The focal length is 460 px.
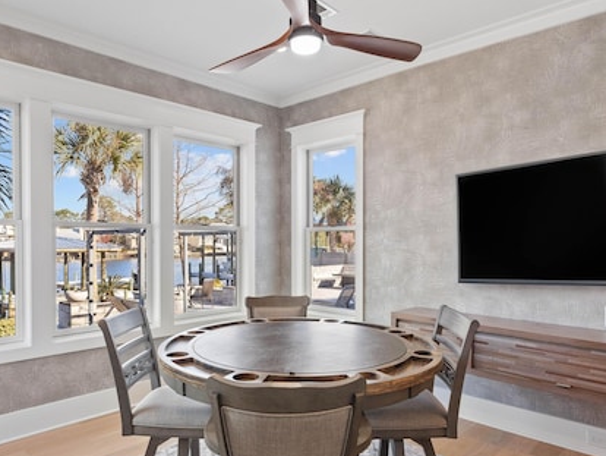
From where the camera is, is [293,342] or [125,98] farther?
[125,98]

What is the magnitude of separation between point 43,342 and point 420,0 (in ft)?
11.4

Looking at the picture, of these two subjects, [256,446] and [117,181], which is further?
[117,181]

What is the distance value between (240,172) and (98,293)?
1863 mm

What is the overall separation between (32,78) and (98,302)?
1.73 meters

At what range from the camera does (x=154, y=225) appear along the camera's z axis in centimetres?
399

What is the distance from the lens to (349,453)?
1364 millimetres

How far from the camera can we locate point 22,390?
312 centimetres

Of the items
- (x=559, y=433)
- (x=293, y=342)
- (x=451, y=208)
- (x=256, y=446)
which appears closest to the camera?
(x=256, y=446)

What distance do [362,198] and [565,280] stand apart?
1.78m

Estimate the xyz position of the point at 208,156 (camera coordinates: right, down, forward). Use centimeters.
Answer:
(-94, -70, 455)

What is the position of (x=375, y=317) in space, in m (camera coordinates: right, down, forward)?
(0.64, 0.80, 4.10)

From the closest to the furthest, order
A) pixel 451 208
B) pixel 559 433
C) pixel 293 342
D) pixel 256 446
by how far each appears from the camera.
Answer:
pixel 256 446
pixel 293 342
pixel 559 433
pixel 451 208

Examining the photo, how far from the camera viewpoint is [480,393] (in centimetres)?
348

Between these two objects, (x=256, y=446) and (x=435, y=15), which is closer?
(x=256, y=446)

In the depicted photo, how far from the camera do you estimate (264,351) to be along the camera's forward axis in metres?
2.02

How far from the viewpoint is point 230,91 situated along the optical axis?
14.9ft

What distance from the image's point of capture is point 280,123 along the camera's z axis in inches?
198

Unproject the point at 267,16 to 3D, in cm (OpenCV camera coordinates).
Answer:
(-25, -145, 322)

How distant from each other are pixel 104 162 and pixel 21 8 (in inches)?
46.5

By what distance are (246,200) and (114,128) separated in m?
1.46

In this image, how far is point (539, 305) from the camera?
3.22m

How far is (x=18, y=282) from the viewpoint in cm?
323
